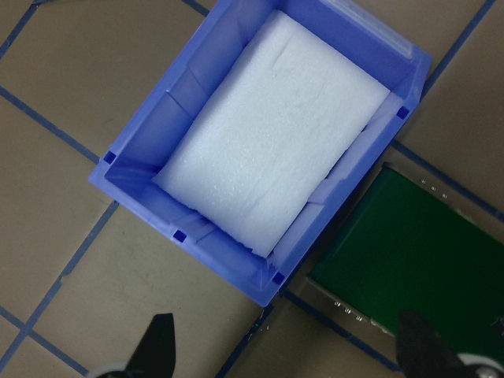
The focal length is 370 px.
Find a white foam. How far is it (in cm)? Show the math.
Location: (293, 102)
Endpoints: (210, 218), (332, 48)
Size in the image = sqrt((332 - 210)^2 + (218 - 48)^2) = 209 px
True size: about 25.1 cm
Depth = focal length * true size / size in the image = 370 * 25.1 / 209 = 44.4 cm
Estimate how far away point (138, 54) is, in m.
0.470
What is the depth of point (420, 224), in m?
0.393
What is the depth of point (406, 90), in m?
0.354
